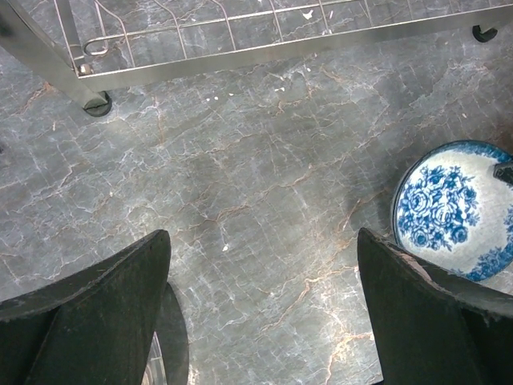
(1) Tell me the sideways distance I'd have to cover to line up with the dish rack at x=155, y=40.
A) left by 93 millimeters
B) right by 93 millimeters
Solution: A)
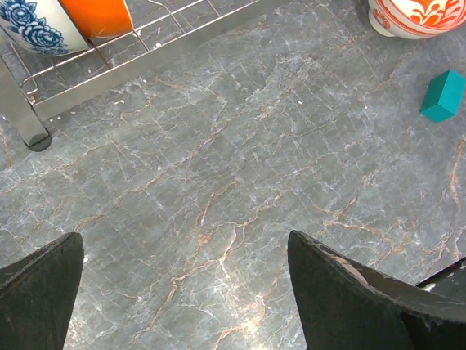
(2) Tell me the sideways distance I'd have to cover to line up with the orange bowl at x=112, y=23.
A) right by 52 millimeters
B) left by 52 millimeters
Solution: B)
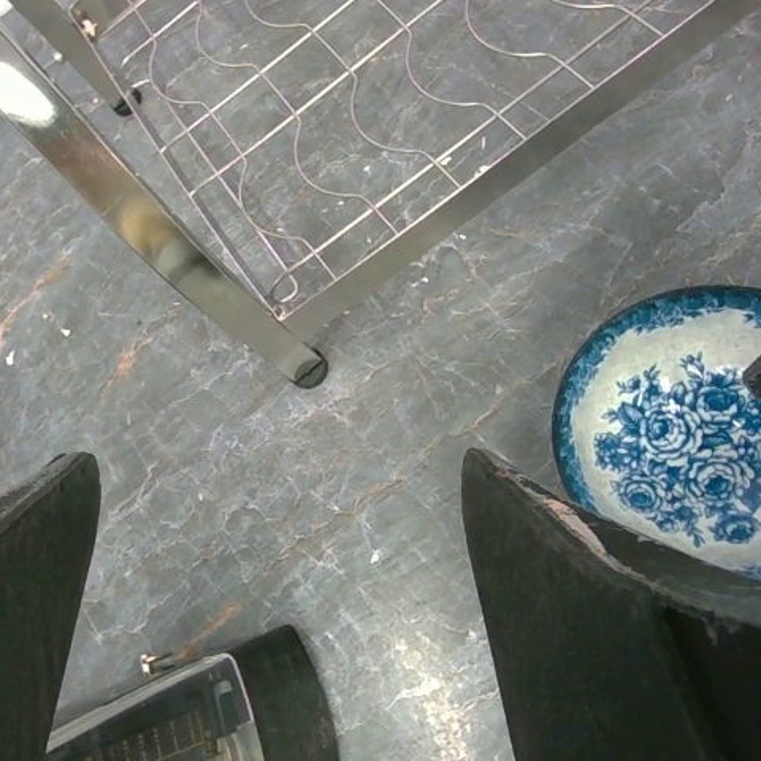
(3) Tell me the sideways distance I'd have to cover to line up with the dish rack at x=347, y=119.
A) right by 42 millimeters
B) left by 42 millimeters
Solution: A)
